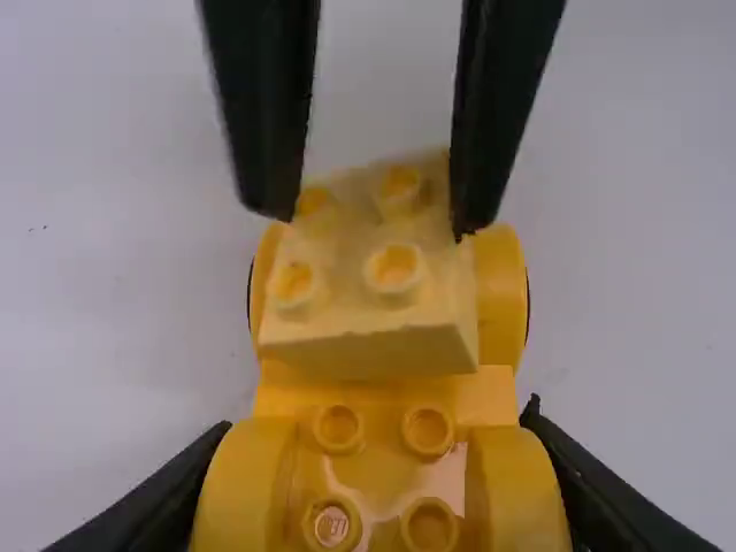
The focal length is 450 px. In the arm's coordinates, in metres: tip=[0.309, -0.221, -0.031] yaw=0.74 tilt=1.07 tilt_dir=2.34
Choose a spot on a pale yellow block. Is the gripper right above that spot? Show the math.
Pale yellow block: pixel (368, 288)
Spot straight below the gripper: (380, 443)
Error right in the picture ≈ 0.001 m
Error up in the picture ≈ 0.011 m
Picture right, in the arm's axes = (cos(yaw), sin(yaw)) = (cos(0.74), sin(0.74)) = (0.738, 0.674)
Picture up, in the arm's axes = (-sin(yaw), cos(yaw)) = (-0.674, 0.738)
Move = error right * picture right + error up * picture up = 0.001 * (0.738, 0.674) + 0.011 * (-0.674, 0.738) = (-0.007, 0.009) m
New position = tip + move = (0.309, -0.221) + (-0.007, 0.009) = (0.302, -0.212) m
Distance to move = sqrt((-0.007)^2 + 0.009^2) = 0.011 m
Lined up (within 0.02 m)? 0.011 < 0.02, so yes
